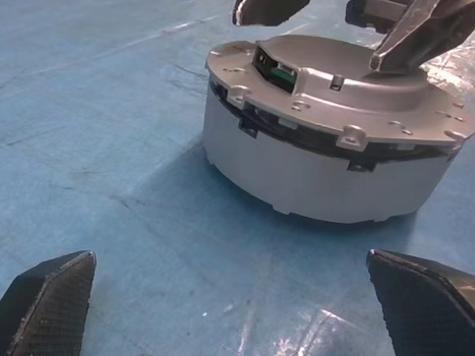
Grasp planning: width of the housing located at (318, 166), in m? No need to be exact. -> Around 0.08 m, I'd say.
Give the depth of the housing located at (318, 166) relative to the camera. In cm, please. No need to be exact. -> That's 12 cm.
